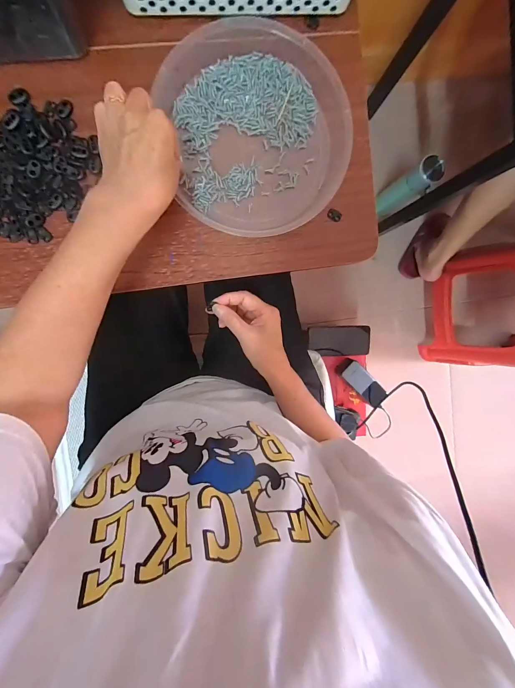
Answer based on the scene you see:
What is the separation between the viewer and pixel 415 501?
25.7cm

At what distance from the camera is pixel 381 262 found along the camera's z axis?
0.937 m

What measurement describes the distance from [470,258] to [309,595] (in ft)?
2.831

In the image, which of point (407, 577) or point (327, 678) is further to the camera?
point (407, 577)

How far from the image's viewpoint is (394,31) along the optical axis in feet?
2.381

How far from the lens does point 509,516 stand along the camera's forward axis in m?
1.701

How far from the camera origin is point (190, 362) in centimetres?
53.9

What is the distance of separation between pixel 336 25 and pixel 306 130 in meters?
0.136

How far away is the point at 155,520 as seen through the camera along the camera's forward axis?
217mm

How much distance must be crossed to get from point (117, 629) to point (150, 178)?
0.318 meters

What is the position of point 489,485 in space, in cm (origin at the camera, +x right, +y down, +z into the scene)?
(136.6, 82.9, 175.1)

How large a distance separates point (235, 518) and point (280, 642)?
0.274 ft

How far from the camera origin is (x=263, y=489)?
25.3cm

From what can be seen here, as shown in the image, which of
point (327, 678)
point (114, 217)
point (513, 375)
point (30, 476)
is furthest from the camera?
point (513, 375)

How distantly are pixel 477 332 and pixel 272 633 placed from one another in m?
1.198

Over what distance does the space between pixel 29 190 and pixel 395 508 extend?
1.677 ft

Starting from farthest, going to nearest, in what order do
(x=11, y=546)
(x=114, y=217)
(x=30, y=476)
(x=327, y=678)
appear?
(x=114, y=217)
(x=30, y=476)
(x=11, y=546)
(x=327, y=678)

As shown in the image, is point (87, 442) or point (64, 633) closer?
point (64, 633)

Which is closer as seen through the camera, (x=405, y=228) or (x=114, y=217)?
(x=114, y=217)

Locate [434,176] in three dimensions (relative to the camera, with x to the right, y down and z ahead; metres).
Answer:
(0.425, -0.402, 0.715)

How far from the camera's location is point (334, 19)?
375 millimetres

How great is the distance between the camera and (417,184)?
0.750 m

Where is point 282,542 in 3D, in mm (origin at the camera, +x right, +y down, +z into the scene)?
(18, 138, 206)
